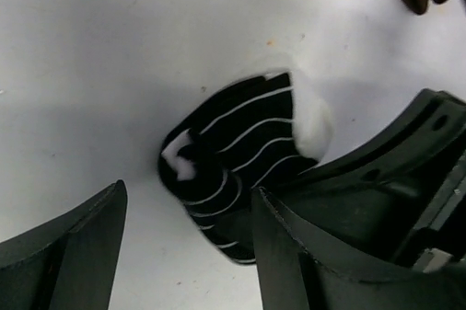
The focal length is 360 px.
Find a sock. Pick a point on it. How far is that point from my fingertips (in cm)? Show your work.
Where the fingertips would meet: pixel (187, 193), depth ≈ 14.9 cm
Sock: pixel (263, 130), depth ≈ 19.1 cm
Forward = object depth - fingertip depth = 19.1 - 14.9 = 4.2 cm
Right of the fingertips ≈ 3.9 cm
Down from the fingertips ≈ -2.8 cm
Total distance = √(forward² + right² + down²) = √(4.2² + 3.9² + (-2.8)²) = 6.4 cm
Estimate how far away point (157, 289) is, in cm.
22.2
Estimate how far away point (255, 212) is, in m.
0.143
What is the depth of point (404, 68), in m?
0.251
